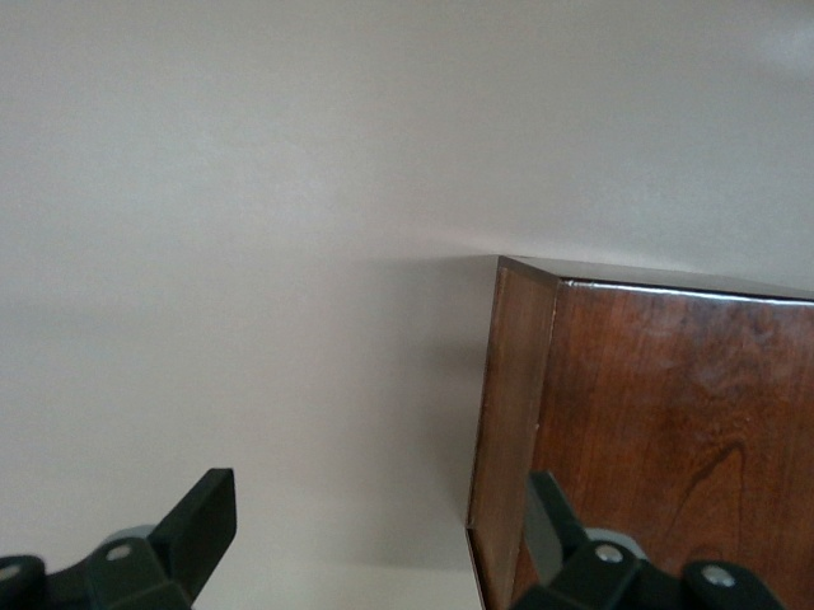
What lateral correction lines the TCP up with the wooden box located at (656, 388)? Right 195 millimeters
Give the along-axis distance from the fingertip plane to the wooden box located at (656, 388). About 205 millimeters
